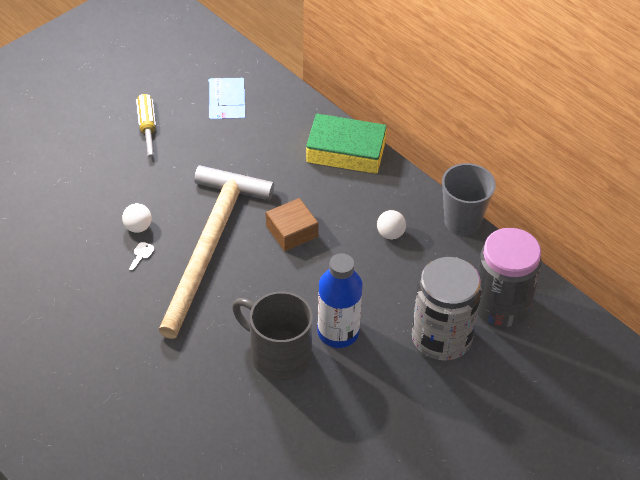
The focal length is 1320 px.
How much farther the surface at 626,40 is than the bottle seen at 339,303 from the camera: 0.34 meters.
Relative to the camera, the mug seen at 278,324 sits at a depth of 1.71 meters.
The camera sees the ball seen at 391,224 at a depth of 1.80 meters.
